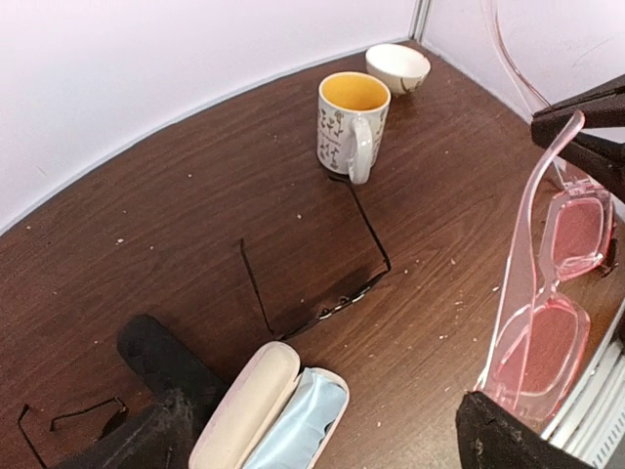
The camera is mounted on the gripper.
Q1. Looking at this photo, what's the depth of the spot at (295,212)?
A1. Somewhere near 425 mm.

Q2. Please report the distance between the lens and the spot at (471,287).
A2. 383 mm or so.

Q3. Which is closer: the spot at (111,379), the spot at (73,205)?
A3. Should be the spot at (111,379).

Q4. depth from camera for the spot at (184,267)
A4. About 384 mm from the camera.

Q5. does the camera sit more than 600 mm from the spot at (400,156)
Yes or no?
A5. No.

Q6. Checking: how far is the spot at (151,40) from my camera right now?
A6. It's about 394 mm away.

